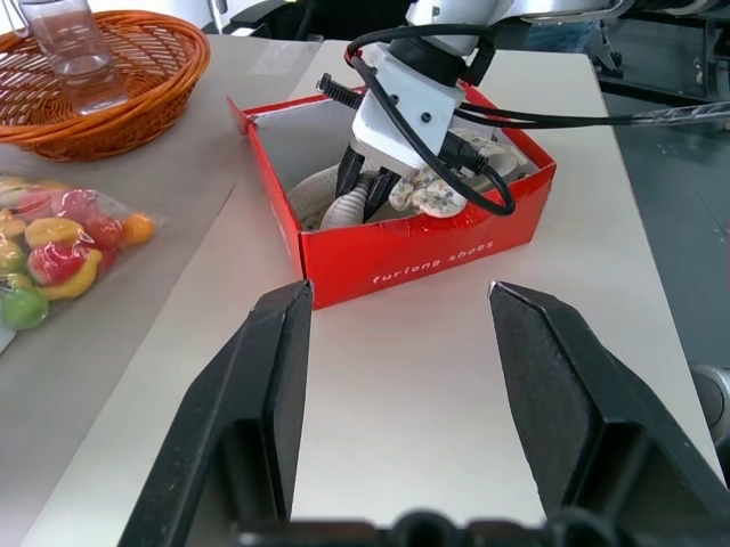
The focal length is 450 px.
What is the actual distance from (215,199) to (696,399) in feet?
1.258

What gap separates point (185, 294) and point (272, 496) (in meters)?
0.288

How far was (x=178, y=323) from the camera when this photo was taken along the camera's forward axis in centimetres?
31.3

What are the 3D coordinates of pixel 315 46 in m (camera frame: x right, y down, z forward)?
(-0.069, -0.319, 0.610)

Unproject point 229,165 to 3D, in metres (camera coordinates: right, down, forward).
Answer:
(-0.131, -0.109, 0.434)

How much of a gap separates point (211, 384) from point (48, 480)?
26.0 cm

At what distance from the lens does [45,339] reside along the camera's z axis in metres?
0.308

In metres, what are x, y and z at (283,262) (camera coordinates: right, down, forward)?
(-0.062, -0.011, 0.343)

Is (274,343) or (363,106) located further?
(363,106)

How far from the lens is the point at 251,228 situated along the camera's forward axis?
0.372 metres

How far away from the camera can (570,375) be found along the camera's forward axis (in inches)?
2.60

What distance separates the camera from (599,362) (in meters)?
0.067

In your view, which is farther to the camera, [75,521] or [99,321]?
[99,321]

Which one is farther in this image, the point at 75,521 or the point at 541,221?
the point at 541,221

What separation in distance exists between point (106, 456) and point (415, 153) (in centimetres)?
24.6

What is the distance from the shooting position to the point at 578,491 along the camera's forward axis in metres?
0.066

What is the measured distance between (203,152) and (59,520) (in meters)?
0.338

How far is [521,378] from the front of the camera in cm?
8.3

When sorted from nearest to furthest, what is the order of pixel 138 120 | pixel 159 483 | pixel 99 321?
pixel 159 483 < pixel 99 321 < pixel 138 120

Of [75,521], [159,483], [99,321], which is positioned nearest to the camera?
[159,483]

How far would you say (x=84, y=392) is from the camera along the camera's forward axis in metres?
0.283

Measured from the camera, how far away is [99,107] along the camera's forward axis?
442mm

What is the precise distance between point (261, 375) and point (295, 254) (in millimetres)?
232
